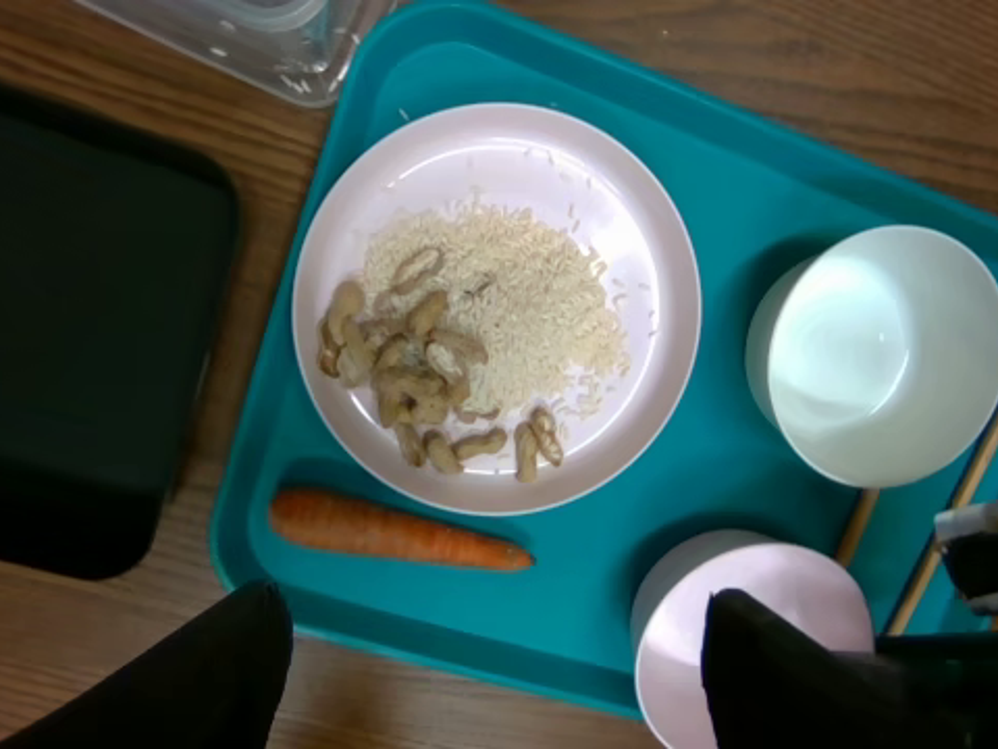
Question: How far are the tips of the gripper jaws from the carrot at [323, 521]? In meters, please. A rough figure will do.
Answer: 0.23 meters

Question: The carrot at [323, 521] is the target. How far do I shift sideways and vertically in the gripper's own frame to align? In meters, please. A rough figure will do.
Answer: 0.08 meters to the left / 0.12 meters down

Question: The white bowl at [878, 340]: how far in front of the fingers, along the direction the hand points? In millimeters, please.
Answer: 250 millimeters

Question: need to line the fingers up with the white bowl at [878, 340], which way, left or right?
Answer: right

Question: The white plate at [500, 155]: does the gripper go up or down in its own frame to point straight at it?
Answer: up

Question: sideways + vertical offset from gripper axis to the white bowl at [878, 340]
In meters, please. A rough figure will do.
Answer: 0.20 meters to the right / 0.06 meters down

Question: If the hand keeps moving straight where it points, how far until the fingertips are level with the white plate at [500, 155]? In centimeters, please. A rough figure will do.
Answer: 25 centimeters

